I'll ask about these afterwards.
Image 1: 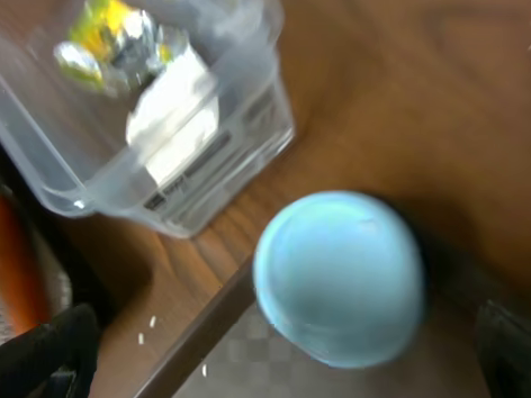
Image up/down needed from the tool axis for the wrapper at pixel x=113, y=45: up
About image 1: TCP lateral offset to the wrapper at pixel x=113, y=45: 5.7 inches left
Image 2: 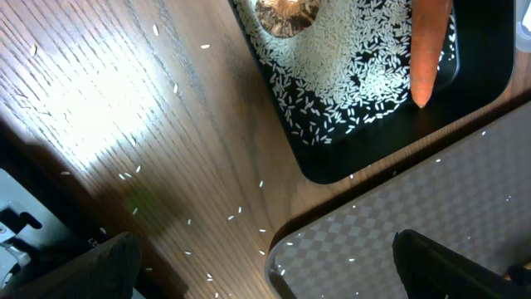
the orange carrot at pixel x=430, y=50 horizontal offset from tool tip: 5.0 inches right
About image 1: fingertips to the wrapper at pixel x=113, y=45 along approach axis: 9.6 inches
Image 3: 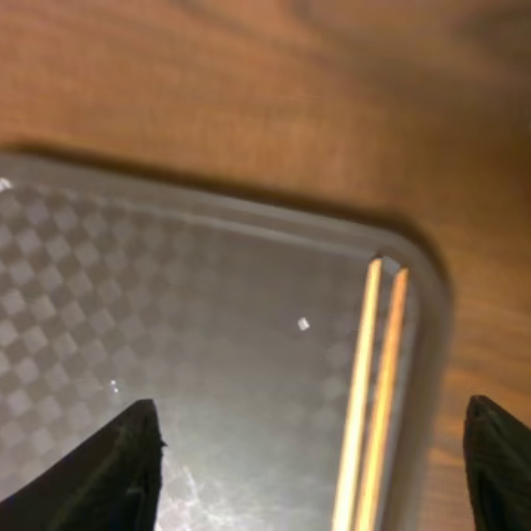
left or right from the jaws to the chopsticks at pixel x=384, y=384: right
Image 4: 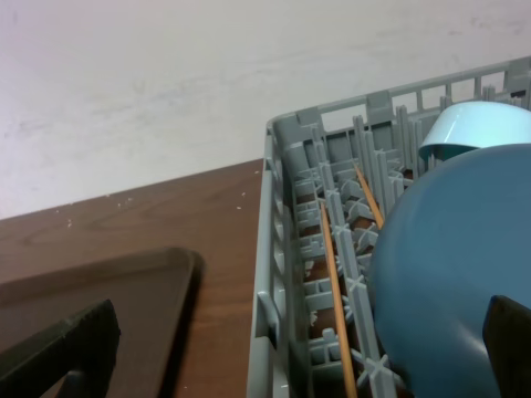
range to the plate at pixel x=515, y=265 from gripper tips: 4.9 inches
